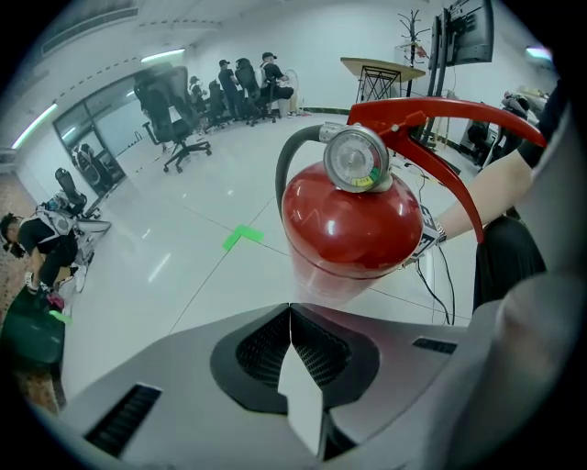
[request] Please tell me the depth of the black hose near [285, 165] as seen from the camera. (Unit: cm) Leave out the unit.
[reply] 14.7
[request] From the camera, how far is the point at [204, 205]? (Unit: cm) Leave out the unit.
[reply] 76.8
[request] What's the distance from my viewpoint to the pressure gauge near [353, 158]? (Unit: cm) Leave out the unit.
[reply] 6.7
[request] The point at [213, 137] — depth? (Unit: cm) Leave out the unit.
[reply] 206.0
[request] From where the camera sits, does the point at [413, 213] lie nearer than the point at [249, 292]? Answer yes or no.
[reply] yes
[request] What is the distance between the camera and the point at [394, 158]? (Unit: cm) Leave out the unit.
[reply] 94.6
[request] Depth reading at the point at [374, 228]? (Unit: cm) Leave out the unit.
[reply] 7.9
